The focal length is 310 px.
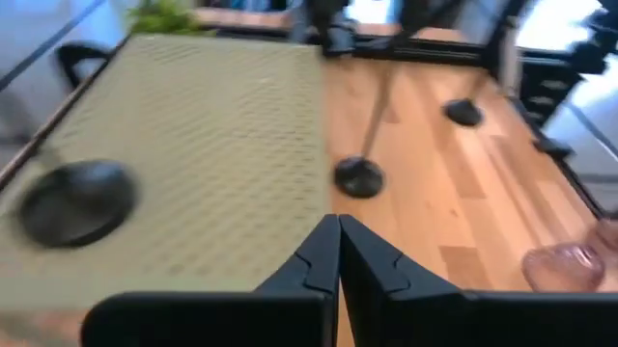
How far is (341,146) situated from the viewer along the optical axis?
502 millimetres

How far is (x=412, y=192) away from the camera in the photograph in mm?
446

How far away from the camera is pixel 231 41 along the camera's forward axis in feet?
1.330

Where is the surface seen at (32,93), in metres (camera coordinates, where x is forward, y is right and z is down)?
(1.650, -1.486, -0.442)

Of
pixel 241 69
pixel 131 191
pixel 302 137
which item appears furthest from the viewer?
pixel 241 69

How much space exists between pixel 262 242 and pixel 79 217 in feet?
0.403

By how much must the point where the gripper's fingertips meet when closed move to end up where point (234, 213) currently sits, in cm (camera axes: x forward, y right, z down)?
(11.3, -6.5, 0.7)

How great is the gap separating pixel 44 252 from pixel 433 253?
36.9cm

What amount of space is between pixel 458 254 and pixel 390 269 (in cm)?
36.2

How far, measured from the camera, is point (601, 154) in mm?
1833

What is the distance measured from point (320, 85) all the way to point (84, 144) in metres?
0.229

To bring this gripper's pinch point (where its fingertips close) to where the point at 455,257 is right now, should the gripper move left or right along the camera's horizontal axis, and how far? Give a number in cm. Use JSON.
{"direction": "right", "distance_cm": 16.5}

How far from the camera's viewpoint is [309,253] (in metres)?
0.076

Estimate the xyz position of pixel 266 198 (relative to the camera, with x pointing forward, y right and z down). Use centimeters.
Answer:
(23.5, -3.4, 1.6)

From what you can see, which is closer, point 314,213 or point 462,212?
point 314,213

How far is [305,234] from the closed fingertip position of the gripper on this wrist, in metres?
0.109

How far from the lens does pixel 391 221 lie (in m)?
0.409

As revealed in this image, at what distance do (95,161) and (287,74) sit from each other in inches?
8.33

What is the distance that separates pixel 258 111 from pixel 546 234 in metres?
0.403

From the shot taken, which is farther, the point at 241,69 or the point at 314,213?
the point at 241,69

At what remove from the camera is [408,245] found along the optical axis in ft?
1.265

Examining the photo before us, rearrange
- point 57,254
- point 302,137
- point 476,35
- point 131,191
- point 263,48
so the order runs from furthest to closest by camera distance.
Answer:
point 476,35
point 263,48
point 302,137
point 131,191
point 57,254

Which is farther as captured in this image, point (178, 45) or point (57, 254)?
point (178, 45)

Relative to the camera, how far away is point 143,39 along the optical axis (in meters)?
0.388

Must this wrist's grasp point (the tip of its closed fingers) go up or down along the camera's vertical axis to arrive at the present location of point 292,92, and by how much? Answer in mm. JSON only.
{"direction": "up", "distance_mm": 110}

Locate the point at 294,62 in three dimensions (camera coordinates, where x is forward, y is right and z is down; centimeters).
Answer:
(38.0, -2.1, -13.9)

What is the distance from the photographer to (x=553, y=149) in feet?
1.705
